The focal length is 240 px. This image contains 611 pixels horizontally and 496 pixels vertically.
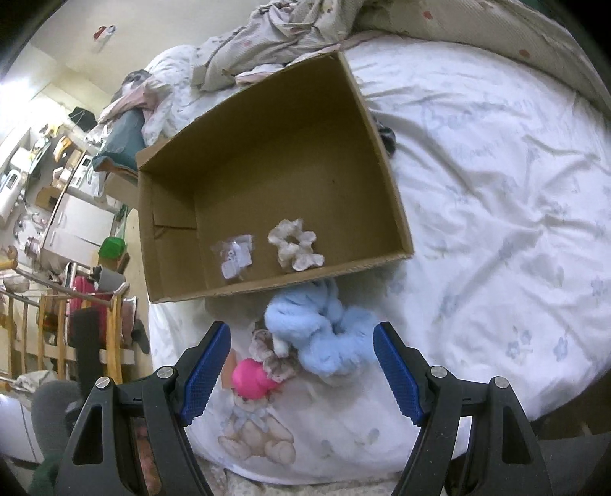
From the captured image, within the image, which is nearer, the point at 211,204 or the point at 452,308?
the point at 452,308

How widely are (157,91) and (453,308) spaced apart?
2.816 feet

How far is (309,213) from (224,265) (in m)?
0.133

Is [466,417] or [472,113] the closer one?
[466,417]

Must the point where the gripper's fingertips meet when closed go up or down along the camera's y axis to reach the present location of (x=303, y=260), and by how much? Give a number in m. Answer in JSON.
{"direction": "up", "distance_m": 0.040}

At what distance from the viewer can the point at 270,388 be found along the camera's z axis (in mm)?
220

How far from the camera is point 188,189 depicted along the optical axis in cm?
32.6

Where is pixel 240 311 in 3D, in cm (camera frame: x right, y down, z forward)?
(-7.9, 6.0, 28.5)

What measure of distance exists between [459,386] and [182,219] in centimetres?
36.0

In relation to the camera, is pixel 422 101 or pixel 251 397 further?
pixel 422 101

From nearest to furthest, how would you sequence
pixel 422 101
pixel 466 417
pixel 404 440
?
1. pixel 466 417
2. pixel 404 440
3. pixel 422 101

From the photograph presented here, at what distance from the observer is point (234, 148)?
27.6 centimetres

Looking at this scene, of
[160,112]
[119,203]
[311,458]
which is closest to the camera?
[311,458]

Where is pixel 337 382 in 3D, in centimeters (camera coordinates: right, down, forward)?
(3.0, 10.5, 19.0)

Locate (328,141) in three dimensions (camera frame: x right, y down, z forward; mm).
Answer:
(29, -146, 250)

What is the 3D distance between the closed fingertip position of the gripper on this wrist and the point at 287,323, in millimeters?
39

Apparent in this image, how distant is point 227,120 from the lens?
0.212 meters

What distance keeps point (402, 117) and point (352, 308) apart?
0.858 ft

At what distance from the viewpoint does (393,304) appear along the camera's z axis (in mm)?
212

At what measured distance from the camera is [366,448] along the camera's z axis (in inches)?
6.79

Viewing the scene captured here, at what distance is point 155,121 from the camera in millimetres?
498

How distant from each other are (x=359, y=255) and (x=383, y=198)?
65 millimetres

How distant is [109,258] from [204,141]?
215.2 centimetres

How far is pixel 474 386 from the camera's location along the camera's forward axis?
64 mm

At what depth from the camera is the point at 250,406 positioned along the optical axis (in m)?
0.238

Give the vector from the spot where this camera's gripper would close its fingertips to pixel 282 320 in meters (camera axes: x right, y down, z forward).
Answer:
(-0.017, 0.004, 0.038)

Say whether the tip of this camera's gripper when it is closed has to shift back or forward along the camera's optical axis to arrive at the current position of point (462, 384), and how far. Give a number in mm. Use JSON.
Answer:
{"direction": "back", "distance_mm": 64}
